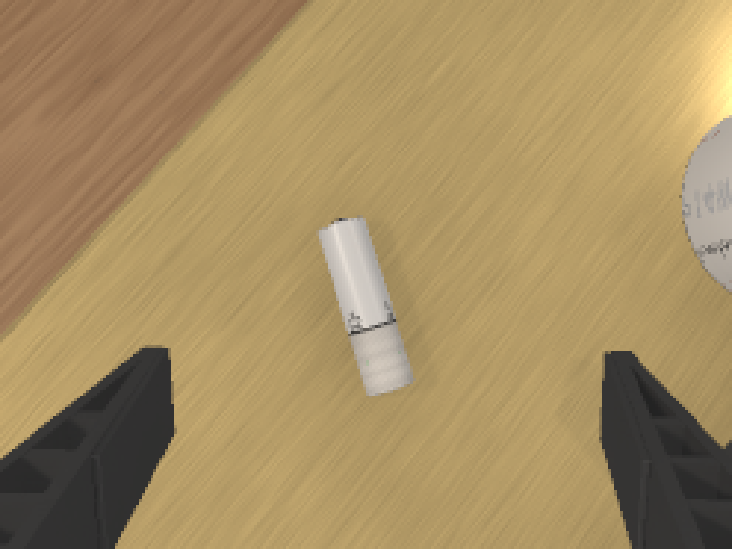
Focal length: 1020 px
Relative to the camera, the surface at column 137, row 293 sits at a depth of 30.2 cm.
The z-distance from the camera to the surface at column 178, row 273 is 30.4 cm.
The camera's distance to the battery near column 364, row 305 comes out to 29.4 cm.
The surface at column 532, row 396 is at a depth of 31.0 cm.
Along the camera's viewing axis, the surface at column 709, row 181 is 29.4 cm out.
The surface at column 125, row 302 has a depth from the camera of 30.2 cm.
